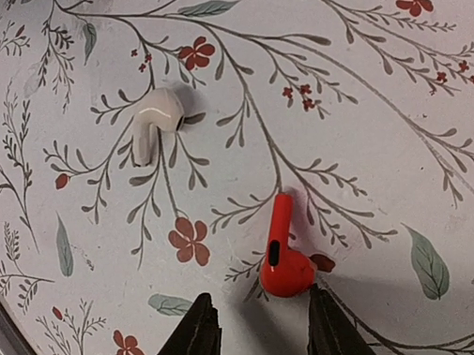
how much further forward from the fingertips to the white earbud located at <160, 111>
(in centimeters) Just the number.
4.3
Does the hand's line of travel pass the white earbud located at <160, 111> at a distance of 4 centimetres or less?
no
How do I reposition the tool tip sideways and up or down so it's aimed at the small red earbud located at <287, 271> (centimeters)? Just the number. Use signs: + is right and down.
(0.7, -1.5)
